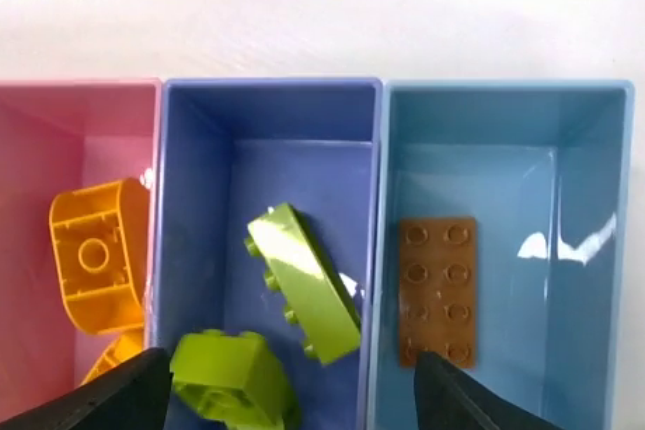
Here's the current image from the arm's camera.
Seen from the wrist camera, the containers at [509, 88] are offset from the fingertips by 6.6 centimetres to the right.
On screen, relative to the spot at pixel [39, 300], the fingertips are lower.
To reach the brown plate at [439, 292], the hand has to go right.
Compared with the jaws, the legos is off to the left.
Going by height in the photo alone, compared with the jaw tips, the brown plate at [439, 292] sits higher.
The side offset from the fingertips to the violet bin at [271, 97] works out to 0.9 centimetres to the left.
